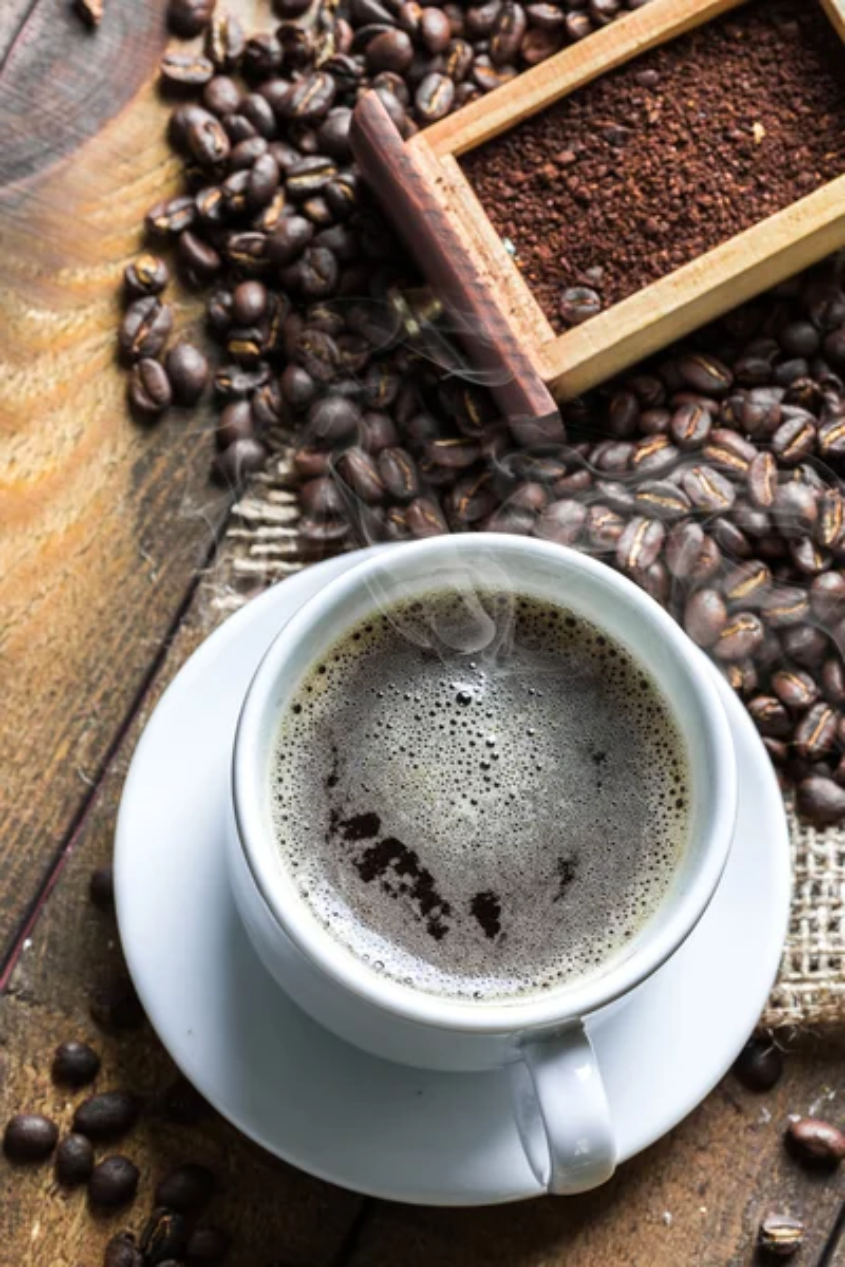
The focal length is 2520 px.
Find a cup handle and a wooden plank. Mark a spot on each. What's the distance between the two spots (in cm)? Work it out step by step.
Cup handle: at (562, 1111), depth ≈ 46.1 cm
Wooden plank: at (444, 258), depth ≈ 57.2 cm
Gap in the image plane ≈ 17.4 cm
Depth gap = 57.2 - 46.1 = 11.1 cm
Total distance = √(gap in the image plane² + depth gap²) = √(17.4² + 11.1²) = 20.6 cm
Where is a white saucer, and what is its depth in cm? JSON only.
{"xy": [345, 1082], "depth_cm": 52.4}
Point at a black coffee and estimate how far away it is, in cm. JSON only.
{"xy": [480, 795], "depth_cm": 50.8}
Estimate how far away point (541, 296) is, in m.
0.58
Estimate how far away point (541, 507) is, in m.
0.58
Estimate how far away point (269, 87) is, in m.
0.61
